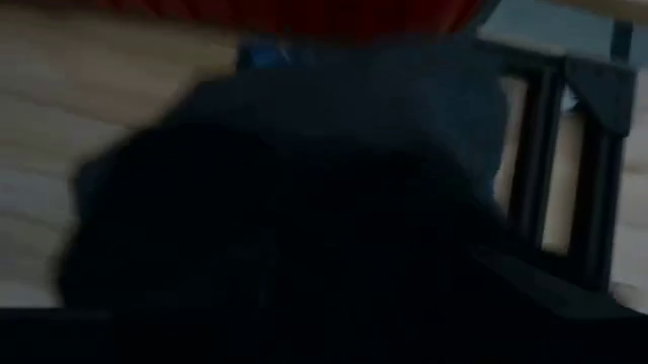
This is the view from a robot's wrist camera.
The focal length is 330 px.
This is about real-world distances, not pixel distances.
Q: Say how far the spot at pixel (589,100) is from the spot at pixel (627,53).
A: Around 2.8 inches
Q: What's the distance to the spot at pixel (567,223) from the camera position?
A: Around 10.7 inches
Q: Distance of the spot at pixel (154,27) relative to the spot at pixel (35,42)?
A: Around 4.0 inches
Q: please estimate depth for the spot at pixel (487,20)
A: Around 11.8 inches
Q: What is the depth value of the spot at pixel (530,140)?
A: Around 11.0 inches
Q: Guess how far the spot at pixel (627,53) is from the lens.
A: Around 11.9 inches
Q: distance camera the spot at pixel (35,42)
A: Around 11.3 inches
